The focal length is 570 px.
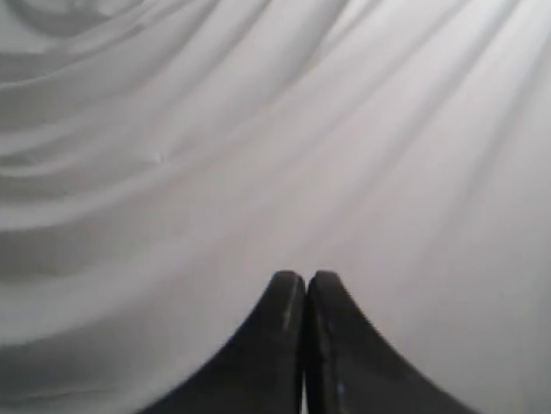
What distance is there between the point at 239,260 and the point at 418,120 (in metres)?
0.342

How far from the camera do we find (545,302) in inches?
30.72

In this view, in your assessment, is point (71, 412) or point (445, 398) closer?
point (445, 398)

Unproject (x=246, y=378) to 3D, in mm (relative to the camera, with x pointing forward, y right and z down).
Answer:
(76, -4, 22)

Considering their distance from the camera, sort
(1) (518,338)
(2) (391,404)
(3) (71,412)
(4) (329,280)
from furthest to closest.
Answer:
1. (3) (71,412)
2. (1) (518,338)
3. (4) (329,280)
4. (2) (391,404)

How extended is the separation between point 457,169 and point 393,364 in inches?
30.41

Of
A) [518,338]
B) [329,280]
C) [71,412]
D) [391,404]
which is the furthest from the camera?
[71,412]

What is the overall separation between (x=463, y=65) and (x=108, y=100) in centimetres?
54.1

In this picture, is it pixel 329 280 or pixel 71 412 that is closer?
pixel 329 280

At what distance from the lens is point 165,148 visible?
886mm

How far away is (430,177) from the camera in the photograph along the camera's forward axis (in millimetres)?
820

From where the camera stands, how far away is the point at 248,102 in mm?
859

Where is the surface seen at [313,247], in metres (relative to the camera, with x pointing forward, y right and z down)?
(0.861, 0.058, 0.061)

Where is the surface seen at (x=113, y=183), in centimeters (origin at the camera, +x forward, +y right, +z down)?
(91.3, -25.3, -3.7)

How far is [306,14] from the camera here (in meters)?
0.842

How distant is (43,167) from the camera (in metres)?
0.928

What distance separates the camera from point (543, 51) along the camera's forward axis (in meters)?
0.765

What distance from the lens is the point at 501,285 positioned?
0.797 metres

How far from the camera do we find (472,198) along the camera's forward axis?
2.628ft

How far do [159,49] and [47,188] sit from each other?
28.4cm

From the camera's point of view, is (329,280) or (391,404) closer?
(391,404)

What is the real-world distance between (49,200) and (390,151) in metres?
0.546

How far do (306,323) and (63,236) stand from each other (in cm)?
90.1
